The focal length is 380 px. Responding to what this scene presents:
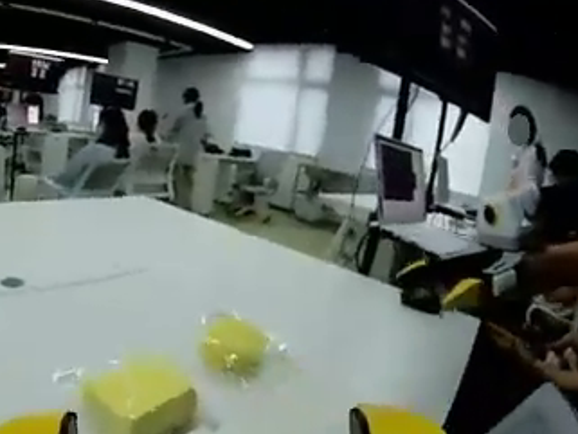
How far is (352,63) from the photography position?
4.987 meters

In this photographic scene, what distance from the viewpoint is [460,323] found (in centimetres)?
71.3

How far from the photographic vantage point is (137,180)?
3.065m

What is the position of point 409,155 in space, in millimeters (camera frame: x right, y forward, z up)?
(377, 1132, 188)

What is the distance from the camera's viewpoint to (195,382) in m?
0.388

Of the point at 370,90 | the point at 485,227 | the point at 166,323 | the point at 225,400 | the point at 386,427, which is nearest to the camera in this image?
the point at 386,427

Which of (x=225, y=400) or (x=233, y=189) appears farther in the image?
(x=233, y=189)

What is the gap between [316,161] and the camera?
5.257m

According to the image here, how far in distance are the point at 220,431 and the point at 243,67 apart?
6045 mm

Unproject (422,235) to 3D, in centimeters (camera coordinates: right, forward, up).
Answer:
(36.7, 100.3, -4.5)

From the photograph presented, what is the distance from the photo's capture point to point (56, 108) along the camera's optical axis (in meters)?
5.596

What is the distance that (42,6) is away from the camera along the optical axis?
3898mm

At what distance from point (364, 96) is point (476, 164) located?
1724mm

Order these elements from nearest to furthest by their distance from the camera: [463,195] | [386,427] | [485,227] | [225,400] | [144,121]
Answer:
[386,427], [225,400], [485,227], [144,121], [463,195]

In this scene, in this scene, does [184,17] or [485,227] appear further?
[184,17]

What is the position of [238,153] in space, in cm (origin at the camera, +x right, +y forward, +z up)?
(-68.9, 524.9, 88.1)

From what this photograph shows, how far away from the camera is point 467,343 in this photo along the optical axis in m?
0.626

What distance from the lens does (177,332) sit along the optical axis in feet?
1.590

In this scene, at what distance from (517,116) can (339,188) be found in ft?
9.653

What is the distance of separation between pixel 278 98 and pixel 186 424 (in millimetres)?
5540

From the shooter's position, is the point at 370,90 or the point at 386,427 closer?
the point at 386,427

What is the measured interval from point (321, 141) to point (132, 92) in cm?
262.1

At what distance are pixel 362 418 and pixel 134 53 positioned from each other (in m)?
6.762
